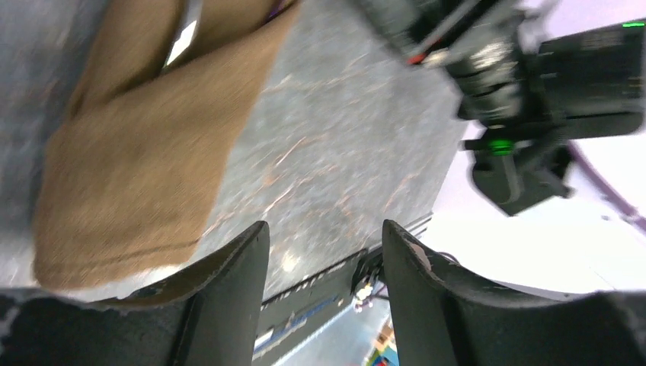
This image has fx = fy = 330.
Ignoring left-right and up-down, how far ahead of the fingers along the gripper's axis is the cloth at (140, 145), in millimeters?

Approximately 24 mm

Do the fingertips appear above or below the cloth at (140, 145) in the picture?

Below

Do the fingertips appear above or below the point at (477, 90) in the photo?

Below

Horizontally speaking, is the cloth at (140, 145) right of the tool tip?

No

